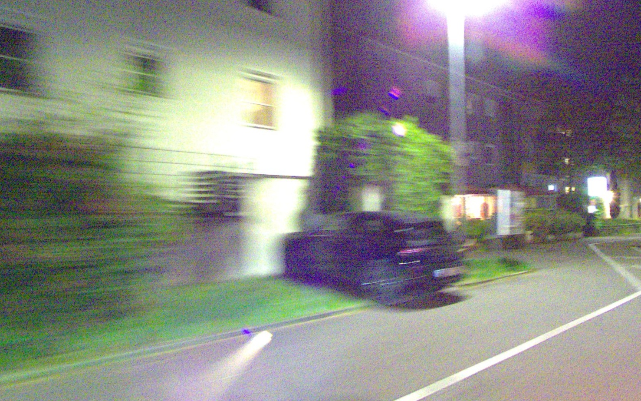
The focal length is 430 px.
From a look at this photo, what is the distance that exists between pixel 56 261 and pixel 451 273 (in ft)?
18.3

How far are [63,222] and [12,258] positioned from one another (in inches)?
33.6

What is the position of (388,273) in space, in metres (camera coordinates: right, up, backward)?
(1.12, -1.16, -7.09)

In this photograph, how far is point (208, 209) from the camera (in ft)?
25.9

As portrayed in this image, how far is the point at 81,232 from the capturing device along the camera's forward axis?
4495 mm

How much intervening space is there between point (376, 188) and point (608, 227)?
984 inches

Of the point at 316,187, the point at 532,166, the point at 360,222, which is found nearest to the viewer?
the point at 360,222

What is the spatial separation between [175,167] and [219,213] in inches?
72.4

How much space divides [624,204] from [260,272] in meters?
45.9

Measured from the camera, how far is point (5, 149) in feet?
14.6

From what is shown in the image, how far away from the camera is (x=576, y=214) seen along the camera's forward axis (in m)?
24.8

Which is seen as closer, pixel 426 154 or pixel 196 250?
pixel 196 250

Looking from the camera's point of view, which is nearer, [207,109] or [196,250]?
[196,250]

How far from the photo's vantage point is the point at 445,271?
273 inches

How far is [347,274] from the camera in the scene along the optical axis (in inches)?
306

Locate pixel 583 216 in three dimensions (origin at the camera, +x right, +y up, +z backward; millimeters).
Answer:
(15115, -900, -24782)

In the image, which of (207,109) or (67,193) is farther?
(207,109)

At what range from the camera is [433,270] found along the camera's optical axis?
684 centimetres

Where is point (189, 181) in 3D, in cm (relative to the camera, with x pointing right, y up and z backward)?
(-265, 36, -871)

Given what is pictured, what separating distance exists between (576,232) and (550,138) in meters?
8.82

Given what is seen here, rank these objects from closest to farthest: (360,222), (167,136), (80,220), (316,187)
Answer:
(80,220)
(360,222)
(167,136)
(316,187)

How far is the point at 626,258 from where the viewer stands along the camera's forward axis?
43.5 ft

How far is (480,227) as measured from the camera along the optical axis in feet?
55.4
